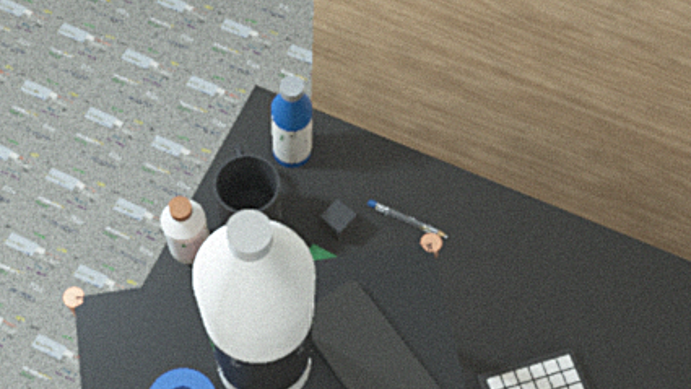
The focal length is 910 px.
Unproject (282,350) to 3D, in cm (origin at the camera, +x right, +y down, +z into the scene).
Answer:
(-4.8, 11.9, 69.0)

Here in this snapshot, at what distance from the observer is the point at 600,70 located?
1399mm

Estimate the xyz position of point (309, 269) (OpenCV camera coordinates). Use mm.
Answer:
(-26, 53, 648)

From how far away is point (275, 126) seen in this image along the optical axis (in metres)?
1.22

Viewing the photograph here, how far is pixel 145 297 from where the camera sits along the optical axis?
2.895ft

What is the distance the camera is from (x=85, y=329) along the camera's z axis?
34.04 inches

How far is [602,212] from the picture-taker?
172.2 cm

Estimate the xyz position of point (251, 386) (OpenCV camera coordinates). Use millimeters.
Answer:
(-81, 165, 775)

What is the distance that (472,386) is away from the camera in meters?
1.19

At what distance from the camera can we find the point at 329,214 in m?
1.24

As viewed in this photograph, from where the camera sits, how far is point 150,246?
1903 mm

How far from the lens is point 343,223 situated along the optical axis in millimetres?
1238
